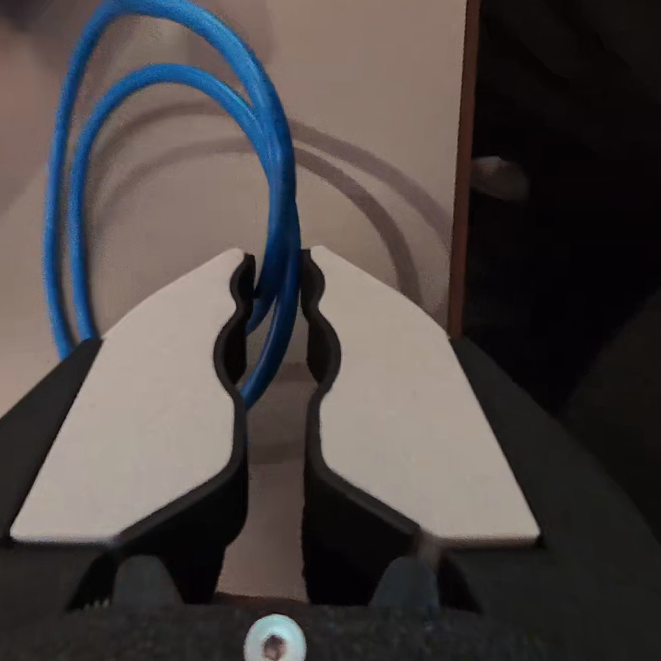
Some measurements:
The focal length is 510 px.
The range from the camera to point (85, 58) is 20.5 cm.
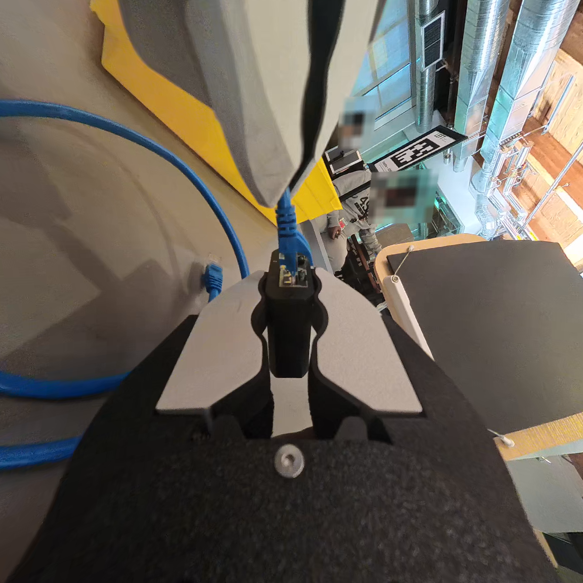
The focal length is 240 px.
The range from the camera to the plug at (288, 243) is 10.2 cm.
